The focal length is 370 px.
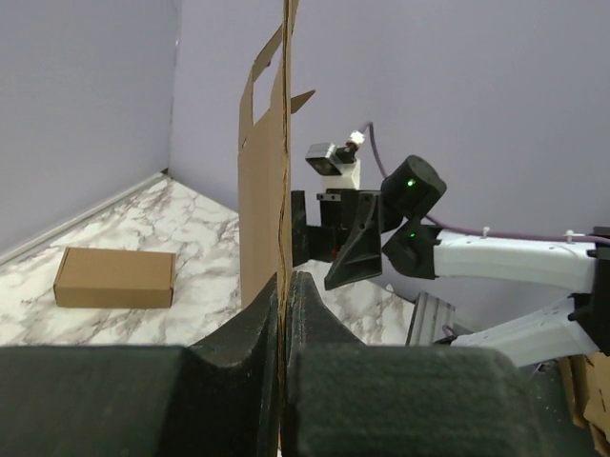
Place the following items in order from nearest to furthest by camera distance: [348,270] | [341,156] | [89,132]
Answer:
[348,270] → [341,156] → [89,132]

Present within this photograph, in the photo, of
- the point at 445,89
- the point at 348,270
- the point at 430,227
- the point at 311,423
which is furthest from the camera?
the point at 445,89

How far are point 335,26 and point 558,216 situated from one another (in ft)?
1.818

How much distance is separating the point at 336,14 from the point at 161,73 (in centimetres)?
41.1

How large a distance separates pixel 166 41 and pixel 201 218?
15.50 inches

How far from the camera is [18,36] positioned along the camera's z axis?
1.741 ft

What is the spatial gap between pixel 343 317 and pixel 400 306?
0.161m

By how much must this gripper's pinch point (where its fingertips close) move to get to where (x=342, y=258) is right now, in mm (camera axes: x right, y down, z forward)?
(45, 9, 270)

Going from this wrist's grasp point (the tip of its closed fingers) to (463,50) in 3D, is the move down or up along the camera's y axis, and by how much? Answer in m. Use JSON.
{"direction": "up", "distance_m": 0.329}

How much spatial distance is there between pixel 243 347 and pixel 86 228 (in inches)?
32.38

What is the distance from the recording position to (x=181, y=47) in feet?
2.736

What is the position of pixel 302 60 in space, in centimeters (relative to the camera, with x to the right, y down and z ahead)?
(-1.2, -34.5, 74.2)

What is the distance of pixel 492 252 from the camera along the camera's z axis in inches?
18.31

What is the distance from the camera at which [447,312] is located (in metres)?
0.895

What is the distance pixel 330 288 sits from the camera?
414 millimetres

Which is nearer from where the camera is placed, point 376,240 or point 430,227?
point 376,240

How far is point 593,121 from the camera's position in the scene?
61.0 cm

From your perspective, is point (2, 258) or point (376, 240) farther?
point (2, 258)

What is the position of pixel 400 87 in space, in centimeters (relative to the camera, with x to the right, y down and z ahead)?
(17.3, -27.4, 69.6)

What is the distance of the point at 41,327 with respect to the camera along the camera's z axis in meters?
0.584

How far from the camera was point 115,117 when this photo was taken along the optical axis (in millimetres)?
765

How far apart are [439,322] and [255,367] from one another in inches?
34.76

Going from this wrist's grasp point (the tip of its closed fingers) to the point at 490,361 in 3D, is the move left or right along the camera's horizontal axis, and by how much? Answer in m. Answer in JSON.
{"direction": "right", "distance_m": 0.023}

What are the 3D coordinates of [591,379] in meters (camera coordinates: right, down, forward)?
(0.604, 0.312, 0.790)

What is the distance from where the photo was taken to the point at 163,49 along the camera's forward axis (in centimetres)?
79.8

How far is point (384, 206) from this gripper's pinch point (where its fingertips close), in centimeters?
38.9

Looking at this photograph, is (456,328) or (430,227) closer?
(430,227)
